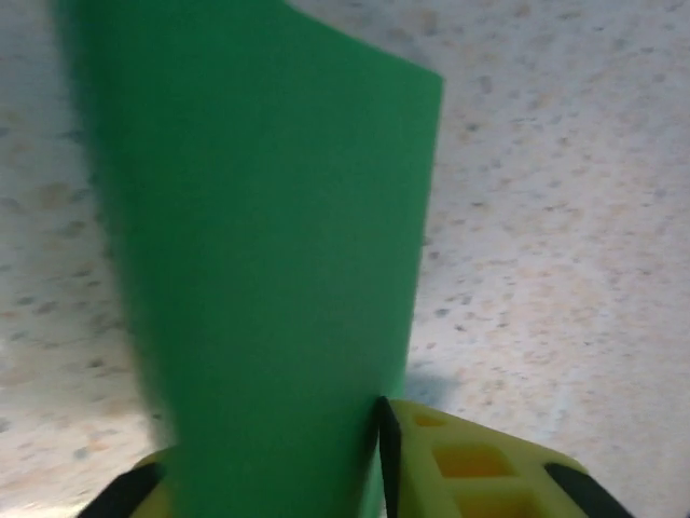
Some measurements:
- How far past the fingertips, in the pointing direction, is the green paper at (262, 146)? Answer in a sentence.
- The approach-axis offset between the TCP and the green paper at (262, 146) is 10 millimeters.
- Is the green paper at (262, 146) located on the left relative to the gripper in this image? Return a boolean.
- true
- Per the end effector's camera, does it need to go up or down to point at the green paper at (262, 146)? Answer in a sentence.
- For pointing at the green paper at (262, 146), the required shift in the wrist image is up.
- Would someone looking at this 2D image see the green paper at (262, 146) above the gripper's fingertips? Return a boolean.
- True.
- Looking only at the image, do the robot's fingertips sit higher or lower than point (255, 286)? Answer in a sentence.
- The robot's fingertips are lower in the image.
